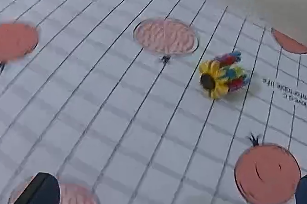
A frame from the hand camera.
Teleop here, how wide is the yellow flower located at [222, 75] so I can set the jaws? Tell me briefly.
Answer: Looks like 4.3 cm.
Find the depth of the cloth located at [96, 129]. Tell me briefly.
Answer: 22.2 cm.
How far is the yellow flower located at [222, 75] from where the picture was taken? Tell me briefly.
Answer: Roughly 24.4 cm from the viewpoint.
